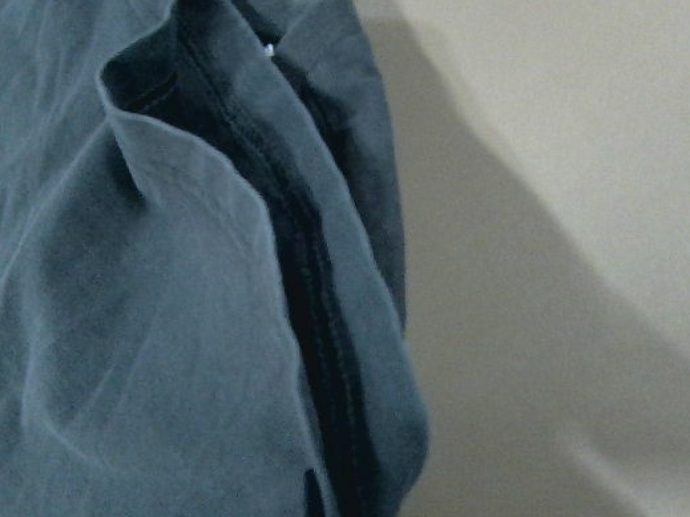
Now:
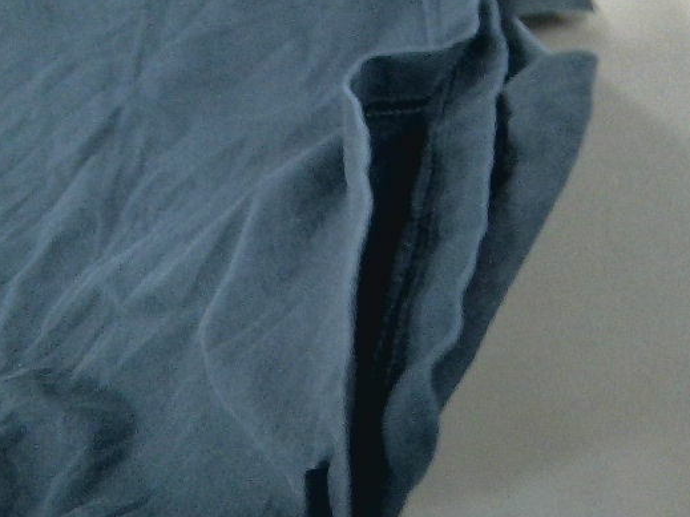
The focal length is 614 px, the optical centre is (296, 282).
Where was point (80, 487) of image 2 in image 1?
out of view
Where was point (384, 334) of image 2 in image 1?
moved
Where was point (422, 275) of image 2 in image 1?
moved
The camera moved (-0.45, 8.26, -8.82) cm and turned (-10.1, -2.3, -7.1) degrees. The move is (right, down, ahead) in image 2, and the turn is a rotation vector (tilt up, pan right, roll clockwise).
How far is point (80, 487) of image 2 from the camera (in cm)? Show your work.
Same point in image 1: out of view, so can't triangulate
Depth by eye ≈ 22.1 cm
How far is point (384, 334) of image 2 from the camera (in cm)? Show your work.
Same point in image 1: it moved, so can't triangulate
Depth by eye ≈ 16.9 cm
